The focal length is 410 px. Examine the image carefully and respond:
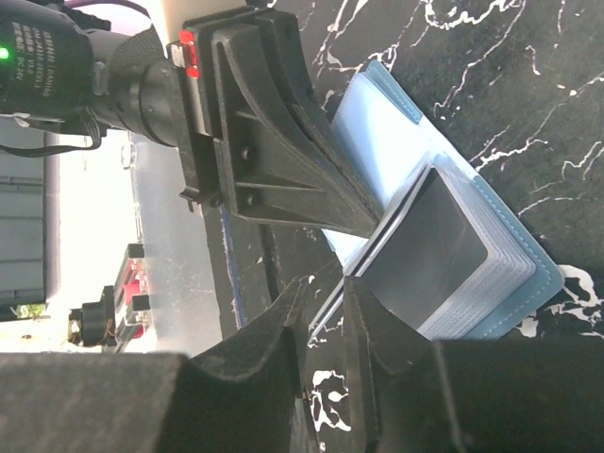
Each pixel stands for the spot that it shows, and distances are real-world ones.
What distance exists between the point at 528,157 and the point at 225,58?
0.134 metres

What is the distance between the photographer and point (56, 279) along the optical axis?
2.081 meters

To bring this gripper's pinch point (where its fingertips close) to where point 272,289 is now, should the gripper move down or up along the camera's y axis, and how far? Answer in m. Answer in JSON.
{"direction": "down", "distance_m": 0.033}

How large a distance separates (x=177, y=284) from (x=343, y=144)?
0.453 meters

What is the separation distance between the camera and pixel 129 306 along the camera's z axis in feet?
2.724

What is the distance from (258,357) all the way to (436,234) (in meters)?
0.117

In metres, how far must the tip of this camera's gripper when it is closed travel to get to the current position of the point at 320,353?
0.151

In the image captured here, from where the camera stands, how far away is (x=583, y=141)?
137 millimetres

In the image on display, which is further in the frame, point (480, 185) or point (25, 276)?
point (25, 276)

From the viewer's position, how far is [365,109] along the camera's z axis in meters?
0.219

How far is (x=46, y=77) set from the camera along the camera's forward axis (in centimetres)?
20.1

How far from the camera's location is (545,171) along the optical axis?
14.9 centimetres

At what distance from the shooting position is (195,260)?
534mm

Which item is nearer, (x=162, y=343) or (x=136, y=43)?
(x=136, y=43)

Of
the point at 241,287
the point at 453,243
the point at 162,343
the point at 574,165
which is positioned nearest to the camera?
the point at 574,165

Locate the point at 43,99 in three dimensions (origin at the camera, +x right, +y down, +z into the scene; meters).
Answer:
(-0.125, -0.062, 0.208)

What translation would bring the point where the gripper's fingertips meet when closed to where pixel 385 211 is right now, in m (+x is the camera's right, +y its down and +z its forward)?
(0.034, -0.028, 0.057)

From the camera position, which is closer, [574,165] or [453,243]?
[574,165]

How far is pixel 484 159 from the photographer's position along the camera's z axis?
0.562 feet

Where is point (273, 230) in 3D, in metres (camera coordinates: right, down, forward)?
(-0.023, 0.004, 0.347)

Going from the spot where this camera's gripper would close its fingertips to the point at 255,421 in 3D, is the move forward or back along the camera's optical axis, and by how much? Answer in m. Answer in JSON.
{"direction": "back", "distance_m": 0.089}

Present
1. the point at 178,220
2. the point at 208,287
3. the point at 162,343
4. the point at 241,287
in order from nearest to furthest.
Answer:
1. the point at 241,287
2. the point at 208,287
3. the point at 178,220
4. the point at 162,343

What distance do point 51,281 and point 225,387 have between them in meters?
2.375

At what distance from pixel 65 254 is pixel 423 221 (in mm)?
2339

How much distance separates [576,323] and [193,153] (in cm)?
18.5

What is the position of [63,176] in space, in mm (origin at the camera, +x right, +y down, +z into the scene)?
(-1297, -270, 2320)

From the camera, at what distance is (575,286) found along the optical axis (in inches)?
5.46
